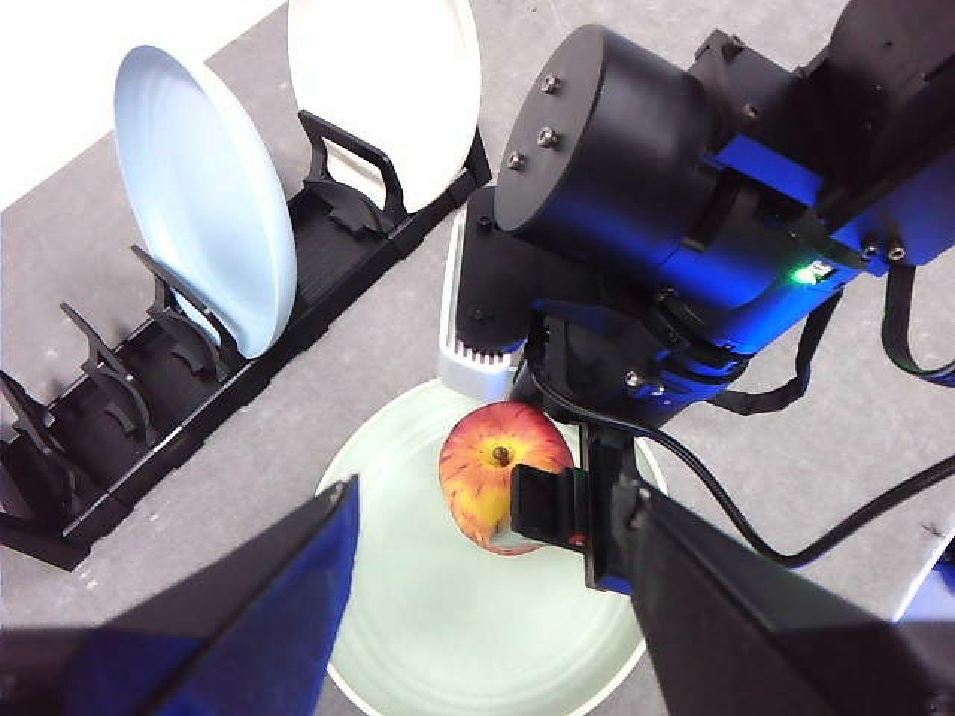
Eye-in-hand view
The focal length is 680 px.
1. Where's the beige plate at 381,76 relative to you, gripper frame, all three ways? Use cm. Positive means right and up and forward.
(-7.9, +9.1, +42.7)
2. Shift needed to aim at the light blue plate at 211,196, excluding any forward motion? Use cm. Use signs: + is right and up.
(-18.5, +1.5)
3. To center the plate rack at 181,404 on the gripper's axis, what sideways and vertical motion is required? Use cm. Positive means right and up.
(-21.1, -12.1)
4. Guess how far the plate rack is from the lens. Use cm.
46.7
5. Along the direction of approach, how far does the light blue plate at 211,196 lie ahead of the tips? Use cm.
34.9
